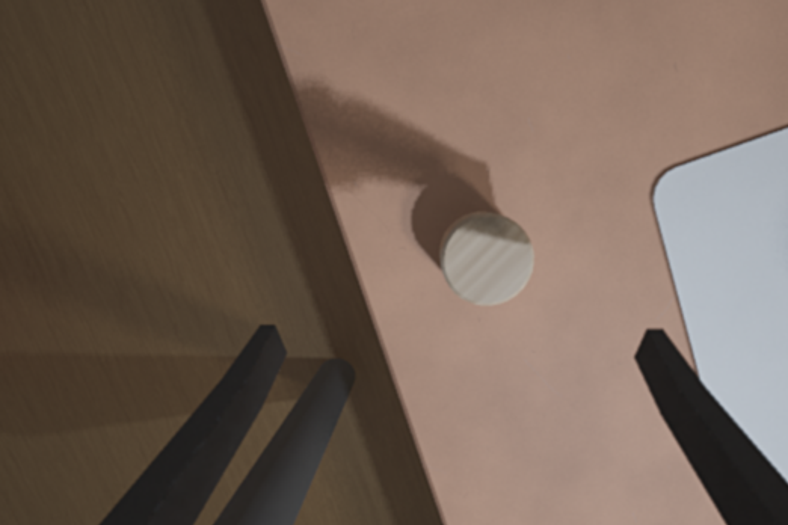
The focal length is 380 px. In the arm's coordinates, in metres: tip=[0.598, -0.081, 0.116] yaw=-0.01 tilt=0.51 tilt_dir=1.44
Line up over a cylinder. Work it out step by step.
Cylinder: at (486, 258)
Going straight down, the gripper lands at: (447, 290)
Error right in the picture ≈ 0.014 m
Error up in the picture ≈ 0.017 m
Picture right, in the arm's axes = (cos(yaw), sin(yaw)) = (cos(-0.01), sin(-0.01)) = (1.000, -0.010)
Picture up, in the arm's axes = (-sin(yaw), cos(yaw)) = (0.010, 1.000)
Move = error right · picture right + error up · picture up = 0.014 · (1.000, -0.010) + 0.017 · (0.010, 1.000) = (0.014, 0.017) m
New position = tip + move = (0.598, -0.081) + (0.014, 0.017) = (0.612, -0.064) m
Length of the move = √(0.014² + 0.017²) = 0.022 m
Lined up to begin with (within 0.02 m)? 0.022 ≥ 0.02, so no
